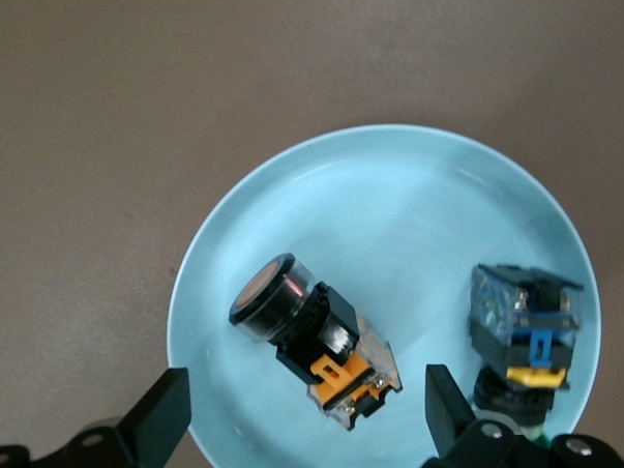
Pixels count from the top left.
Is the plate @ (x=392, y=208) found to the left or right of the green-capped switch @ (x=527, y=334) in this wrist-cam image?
left
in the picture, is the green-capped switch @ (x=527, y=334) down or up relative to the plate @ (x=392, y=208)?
down
